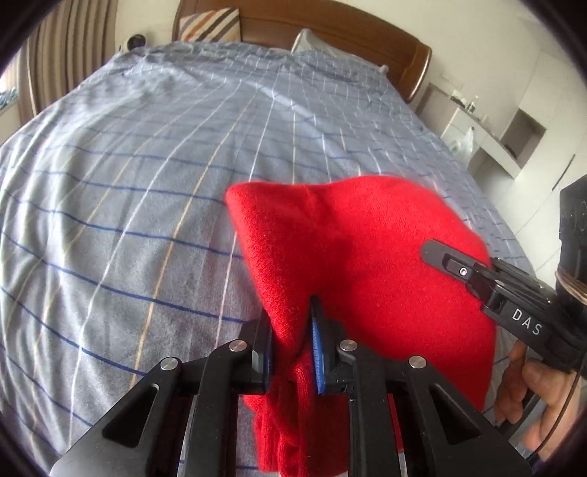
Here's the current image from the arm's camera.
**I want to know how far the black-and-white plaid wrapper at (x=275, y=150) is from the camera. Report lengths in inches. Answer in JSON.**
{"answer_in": null}

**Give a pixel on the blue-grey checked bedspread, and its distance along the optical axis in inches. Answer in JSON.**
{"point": [139, 191], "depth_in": 7.1}

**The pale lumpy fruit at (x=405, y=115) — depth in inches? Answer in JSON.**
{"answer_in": null}

